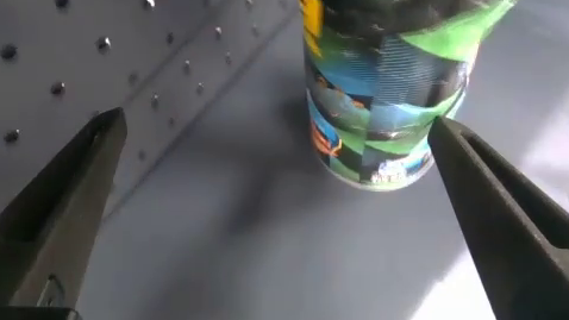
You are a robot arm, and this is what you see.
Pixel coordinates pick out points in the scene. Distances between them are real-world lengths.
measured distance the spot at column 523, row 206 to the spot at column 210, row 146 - 16 centimetres
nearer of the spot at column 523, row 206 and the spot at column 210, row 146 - the spot at column 523, row 206
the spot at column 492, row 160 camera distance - 11 centimetres
